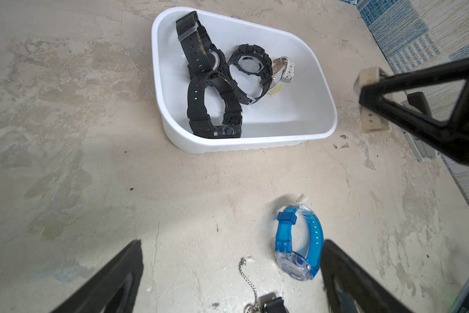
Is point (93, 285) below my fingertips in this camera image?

Yes.

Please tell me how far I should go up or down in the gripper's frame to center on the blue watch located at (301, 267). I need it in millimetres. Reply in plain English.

For the arm to point straight at the blue watch located at (301, 267), its up/down shift in the end effector's frame is 117 millimetres down.

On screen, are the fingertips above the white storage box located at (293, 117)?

No.

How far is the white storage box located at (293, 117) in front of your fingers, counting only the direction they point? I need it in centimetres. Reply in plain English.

Measured along the approach axis, the fingertips are short of the white storage box located at (293, 117) by 24.3 centimetres.

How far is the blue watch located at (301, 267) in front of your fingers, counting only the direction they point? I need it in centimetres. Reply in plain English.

Measured along the approach axis, the fingertips are short of the blue watch located at (301, 267) by 6.1 centimetres.

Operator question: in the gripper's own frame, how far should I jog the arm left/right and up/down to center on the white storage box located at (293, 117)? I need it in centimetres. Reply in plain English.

The in-plane displacement from the gripper axis to the white storage box located at (293, 117) amounts to 10.4 centimetres right and 2.6 centimetres down.

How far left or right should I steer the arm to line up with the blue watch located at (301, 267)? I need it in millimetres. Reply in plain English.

The horizontal offset in the image from the tool tip to the blue watch located at (301, 267) is 73 millimetres right.

